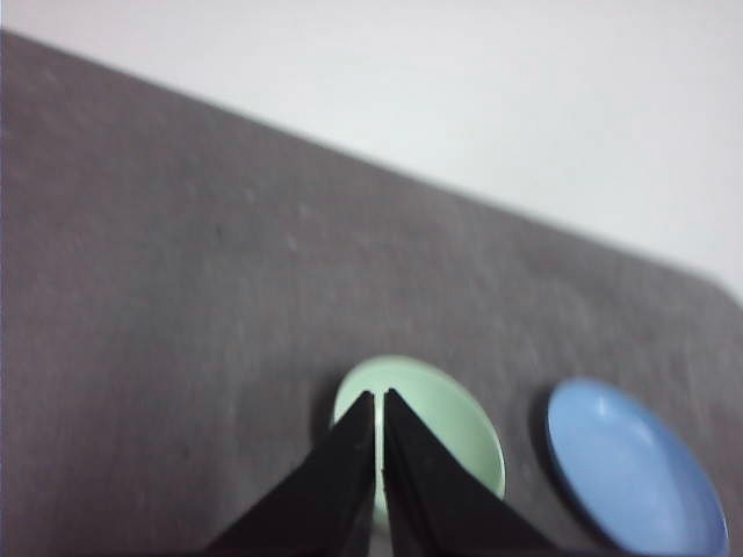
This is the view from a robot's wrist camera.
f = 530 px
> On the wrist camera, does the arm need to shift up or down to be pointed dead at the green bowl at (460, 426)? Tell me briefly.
Should be down.
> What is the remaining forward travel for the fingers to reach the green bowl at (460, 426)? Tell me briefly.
Looks like 9.8 in.
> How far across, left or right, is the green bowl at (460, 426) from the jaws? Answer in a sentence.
My estimate is 2.5 in to the right.
